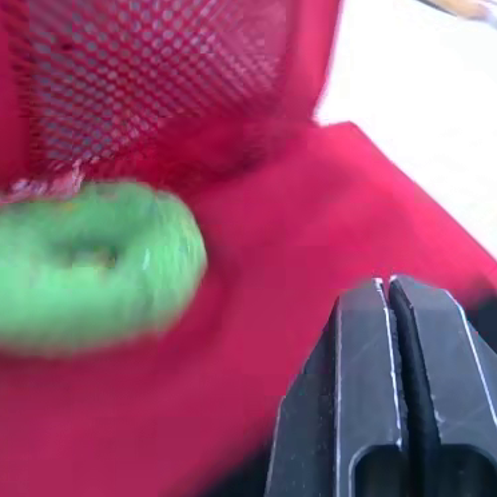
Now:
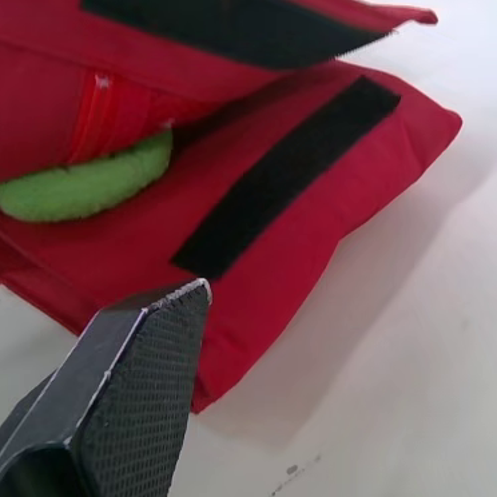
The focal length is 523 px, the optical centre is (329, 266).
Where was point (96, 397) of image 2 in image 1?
on the gripper
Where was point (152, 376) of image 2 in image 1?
on the gripper
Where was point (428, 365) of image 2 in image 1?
out of view
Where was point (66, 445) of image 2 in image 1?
on the gripper
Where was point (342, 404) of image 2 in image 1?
out of view
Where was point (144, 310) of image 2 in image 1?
on the gripper
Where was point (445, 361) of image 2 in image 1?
out of view
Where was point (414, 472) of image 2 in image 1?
out of view
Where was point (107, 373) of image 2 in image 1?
on the gripper
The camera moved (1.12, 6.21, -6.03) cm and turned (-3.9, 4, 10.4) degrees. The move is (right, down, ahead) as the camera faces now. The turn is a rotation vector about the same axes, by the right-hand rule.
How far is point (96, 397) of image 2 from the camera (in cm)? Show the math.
Match in image 1: it moves with the camera, so can't triangulate
Depth ≈ 6.1 cm
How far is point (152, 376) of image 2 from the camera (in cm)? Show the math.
Match in image 1: it moves with the camera, so can't triangulate
Depth ≈ 7.4 cm
